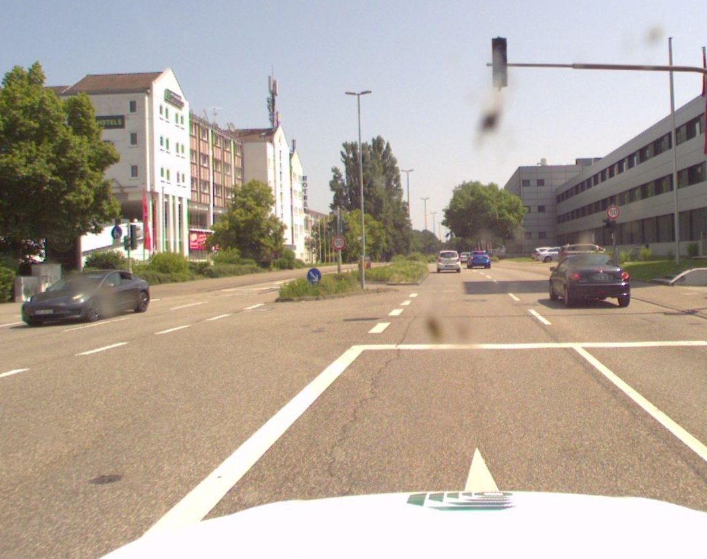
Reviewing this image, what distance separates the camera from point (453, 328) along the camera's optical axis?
1249cm

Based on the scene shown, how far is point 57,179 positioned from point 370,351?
78.2 feet

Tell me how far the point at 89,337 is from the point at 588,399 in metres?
11.9

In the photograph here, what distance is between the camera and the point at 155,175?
203 feet

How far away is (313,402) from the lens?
6.85 m

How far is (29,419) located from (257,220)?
55.7m

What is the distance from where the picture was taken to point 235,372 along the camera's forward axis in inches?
346

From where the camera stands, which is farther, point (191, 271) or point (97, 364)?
point (191, 271)

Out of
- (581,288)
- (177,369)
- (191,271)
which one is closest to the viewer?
(177,369)

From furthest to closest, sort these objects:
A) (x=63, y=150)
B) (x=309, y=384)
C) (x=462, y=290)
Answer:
(x=63, y=150)
(x=462, y=290)
(x=309, y=384)

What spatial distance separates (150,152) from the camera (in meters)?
61.4

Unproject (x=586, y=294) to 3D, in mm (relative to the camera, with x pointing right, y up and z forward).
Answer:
(5720, -378, 15130)

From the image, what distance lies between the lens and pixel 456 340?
10979mm

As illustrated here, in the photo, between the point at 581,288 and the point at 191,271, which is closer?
the point at 581,288

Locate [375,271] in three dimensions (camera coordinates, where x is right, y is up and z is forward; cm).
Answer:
(135, 45, 3408)

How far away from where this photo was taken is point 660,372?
7535mm

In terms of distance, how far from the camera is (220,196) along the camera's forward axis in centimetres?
7855

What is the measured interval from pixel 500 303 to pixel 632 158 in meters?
49.1

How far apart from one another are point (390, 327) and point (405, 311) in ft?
11.7

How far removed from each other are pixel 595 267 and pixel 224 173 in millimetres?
69376

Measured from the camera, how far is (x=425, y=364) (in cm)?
873

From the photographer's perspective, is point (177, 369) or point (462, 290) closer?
point (177, 369)

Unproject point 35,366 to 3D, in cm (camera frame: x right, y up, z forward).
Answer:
(-470, -127, 1079)
